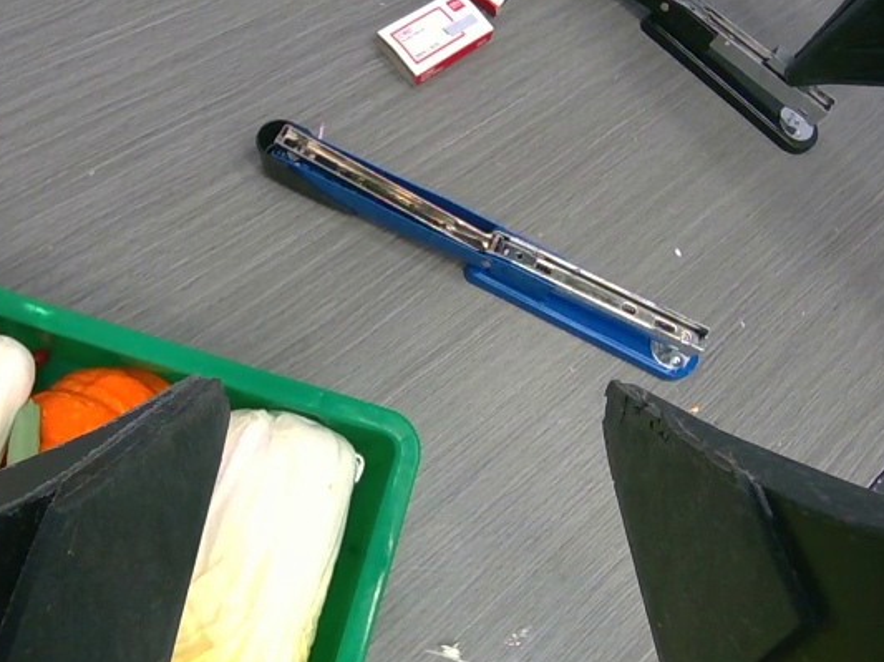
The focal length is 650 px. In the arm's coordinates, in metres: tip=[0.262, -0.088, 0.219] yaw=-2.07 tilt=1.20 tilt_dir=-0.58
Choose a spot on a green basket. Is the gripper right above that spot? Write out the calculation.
Green basket: pixel (378, 462)
Where the gripper would land: (352, 456)
Error right in the picture: about 0.013 m
Error up in the picture: about -0.001 m
Picture right, in the arm's axes = (cos(yaw), sin(yaw)) = (cos(-2.07), sin(-2.07)) = (-0.479, -0.878)
Picture up, in the arm's axes = (-sin(yaw), cos(yaw)) = (0.878, -0.479)
Move = error right * picture right + error up * picture up = 0.013 * (-0.479, -0.878) + (-0.001) * (0.878, -0.479) = (-0.007, -0.011) m
Target = tip + move = (0.262, -0.088) + (-0.007, -0.011) = (0.255, -0.099) m
Distance to move = sqrt((-0.007)^2 + (-0.011)^2) = 0.013 m
Lined up (within 0.02 m)? 0.013 < 0.02, so yes
